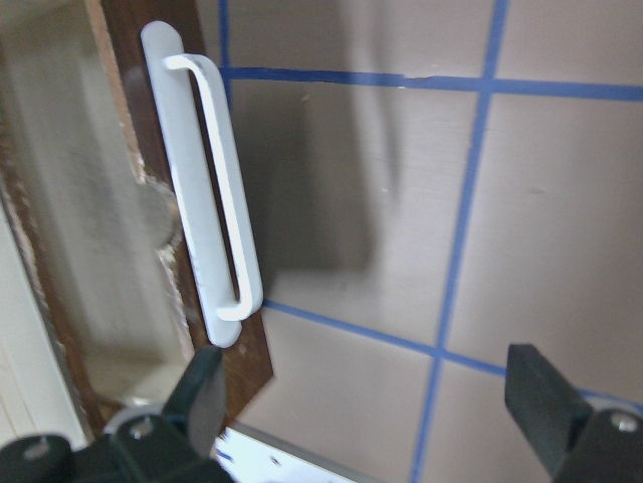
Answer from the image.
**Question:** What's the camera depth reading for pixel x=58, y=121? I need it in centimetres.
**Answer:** about 34.4 cm

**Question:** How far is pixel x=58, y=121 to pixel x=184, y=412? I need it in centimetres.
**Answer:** about 31.4 cm

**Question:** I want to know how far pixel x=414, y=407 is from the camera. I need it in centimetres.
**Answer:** about 47.1 cm

